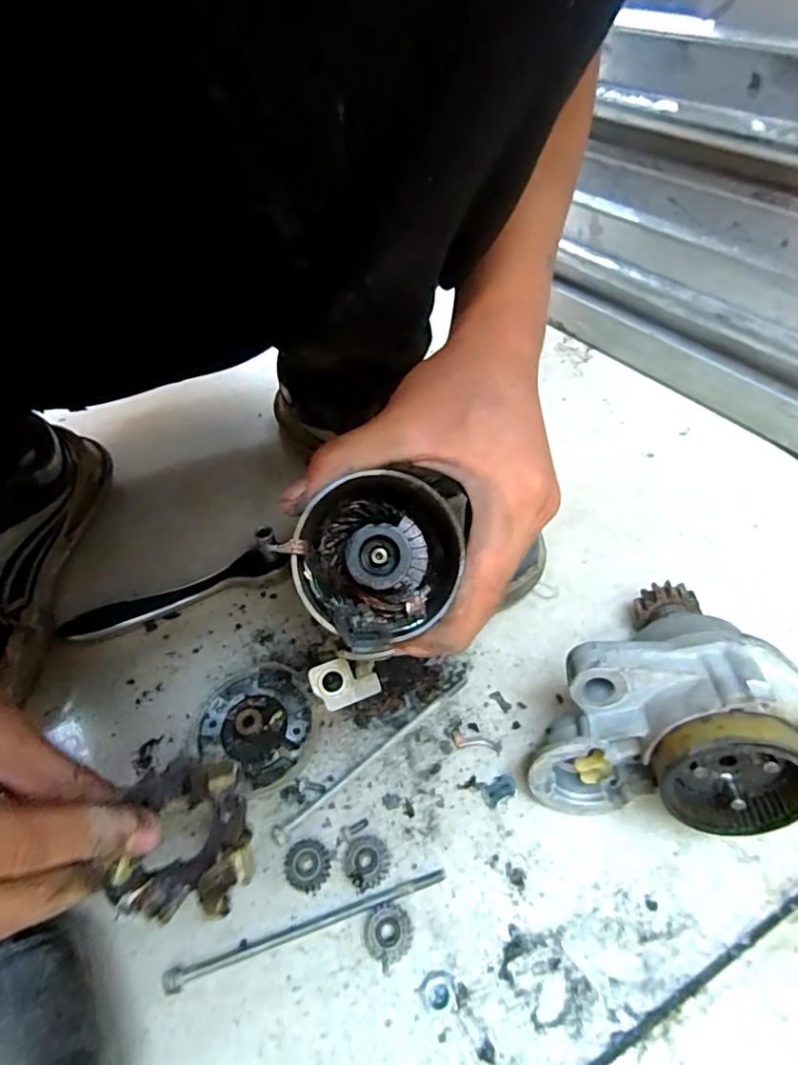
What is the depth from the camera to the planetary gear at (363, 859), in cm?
26.3
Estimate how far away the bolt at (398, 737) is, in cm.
29.6
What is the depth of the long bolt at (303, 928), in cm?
24.8
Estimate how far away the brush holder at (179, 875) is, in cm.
21.0
